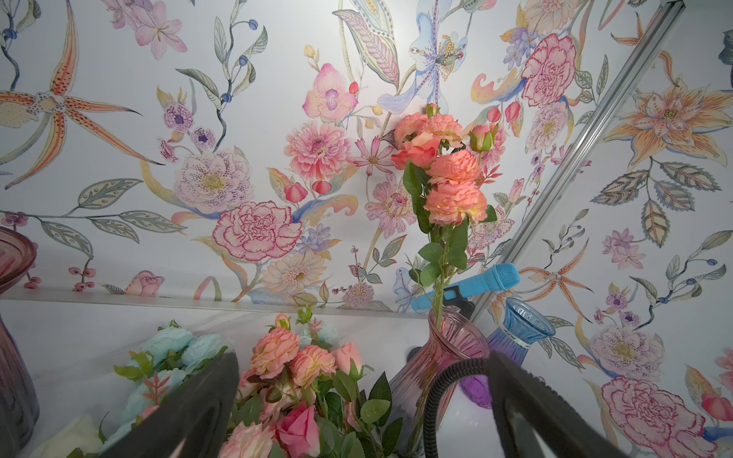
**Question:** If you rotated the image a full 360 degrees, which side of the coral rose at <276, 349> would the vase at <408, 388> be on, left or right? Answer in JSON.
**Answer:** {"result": "right"}

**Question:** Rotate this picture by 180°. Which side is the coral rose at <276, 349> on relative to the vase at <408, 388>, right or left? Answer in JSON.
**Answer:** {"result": "right"}

